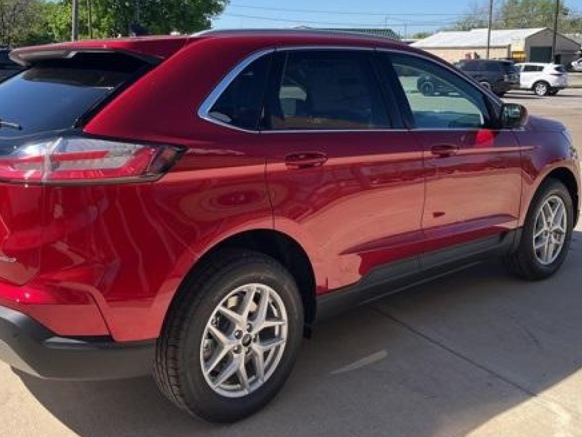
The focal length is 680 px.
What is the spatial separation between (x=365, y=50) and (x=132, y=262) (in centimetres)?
188

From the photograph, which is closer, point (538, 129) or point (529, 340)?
point (529, 340)

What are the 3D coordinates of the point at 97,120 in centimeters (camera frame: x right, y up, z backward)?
(-76, 38, -260)

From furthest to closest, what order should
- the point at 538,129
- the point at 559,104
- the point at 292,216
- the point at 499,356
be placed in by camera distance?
the point at 559,104 > the point at 538,129 > the point at 499,356 > the point at 292,216

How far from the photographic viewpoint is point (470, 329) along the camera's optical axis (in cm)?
425

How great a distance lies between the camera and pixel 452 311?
14.9 feet

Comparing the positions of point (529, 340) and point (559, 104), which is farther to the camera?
point (559, 104)

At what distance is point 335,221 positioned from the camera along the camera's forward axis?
335 centimetres

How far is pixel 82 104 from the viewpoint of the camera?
2.71 meters

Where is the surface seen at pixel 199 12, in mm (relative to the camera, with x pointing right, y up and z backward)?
(-5855, 13166, -42466)

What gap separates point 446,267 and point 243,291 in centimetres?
166

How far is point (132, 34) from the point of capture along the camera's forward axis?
412 cm

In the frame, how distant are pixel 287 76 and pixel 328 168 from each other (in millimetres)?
488

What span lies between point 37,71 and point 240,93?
1.04 m

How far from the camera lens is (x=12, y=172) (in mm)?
2537

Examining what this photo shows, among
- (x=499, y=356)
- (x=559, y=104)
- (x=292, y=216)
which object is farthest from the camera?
(x=559, y=104)

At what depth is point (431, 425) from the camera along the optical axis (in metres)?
3.17

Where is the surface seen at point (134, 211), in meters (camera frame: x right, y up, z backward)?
(-0.60, 0.03, -2.57)

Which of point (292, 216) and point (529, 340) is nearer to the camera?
point (292, 216)

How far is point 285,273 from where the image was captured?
315 centimetres

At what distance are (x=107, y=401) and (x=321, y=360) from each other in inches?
45.8

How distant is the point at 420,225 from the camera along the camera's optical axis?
154 inches

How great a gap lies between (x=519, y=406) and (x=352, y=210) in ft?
3.97
